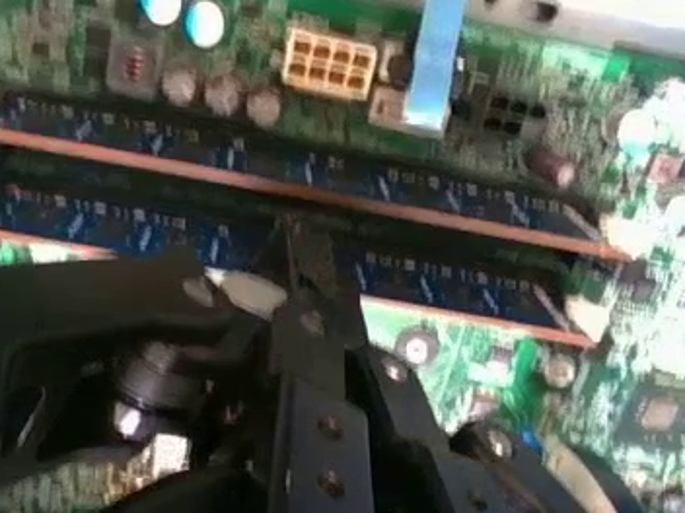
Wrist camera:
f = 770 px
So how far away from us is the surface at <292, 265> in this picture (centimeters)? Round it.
about 14 cm
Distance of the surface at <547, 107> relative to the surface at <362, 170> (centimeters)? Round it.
about 5 cm
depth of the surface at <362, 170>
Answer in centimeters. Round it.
about 17 cm
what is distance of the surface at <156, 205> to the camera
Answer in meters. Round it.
about 0.18 m
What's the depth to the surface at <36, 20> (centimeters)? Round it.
about 16 cm
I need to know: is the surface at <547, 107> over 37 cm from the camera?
no
